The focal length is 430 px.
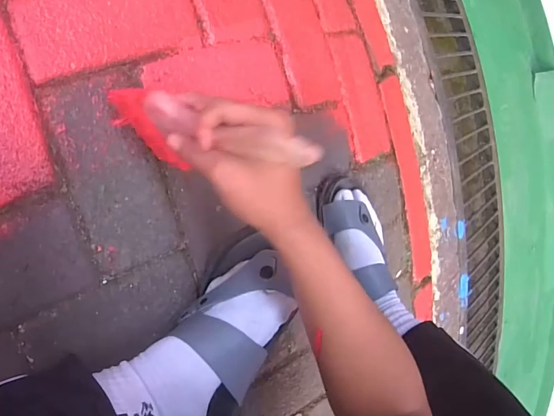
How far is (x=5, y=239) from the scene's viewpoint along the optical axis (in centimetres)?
33.1

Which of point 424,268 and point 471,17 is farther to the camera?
point 471,17

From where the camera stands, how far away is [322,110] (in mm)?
600

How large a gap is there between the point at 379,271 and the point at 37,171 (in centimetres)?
44.6

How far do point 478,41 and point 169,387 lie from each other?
1.110 meters

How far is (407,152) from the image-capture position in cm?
74.8

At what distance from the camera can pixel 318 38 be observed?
59.6 cm

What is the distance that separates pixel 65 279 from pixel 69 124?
15.5 cm

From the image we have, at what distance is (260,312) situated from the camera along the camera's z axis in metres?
0.409

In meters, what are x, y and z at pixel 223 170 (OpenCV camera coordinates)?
(-0.041, -0.029, 0.326)

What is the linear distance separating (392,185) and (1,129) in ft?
1.934

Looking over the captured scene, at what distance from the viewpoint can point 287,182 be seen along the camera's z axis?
1.085 ft

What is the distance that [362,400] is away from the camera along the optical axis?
0.346 meters

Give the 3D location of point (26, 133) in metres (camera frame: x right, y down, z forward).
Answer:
(-0.226, -0.076, 0.340)

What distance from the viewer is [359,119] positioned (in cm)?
65.4

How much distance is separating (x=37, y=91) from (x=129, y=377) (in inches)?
11.42

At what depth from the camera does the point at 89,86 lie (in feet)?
1.261

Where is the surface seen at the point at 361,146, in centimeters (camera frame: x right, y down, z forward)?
(13.7, -9.6, 65.8)

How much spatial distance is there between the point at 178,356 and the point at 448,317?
2.467 ft
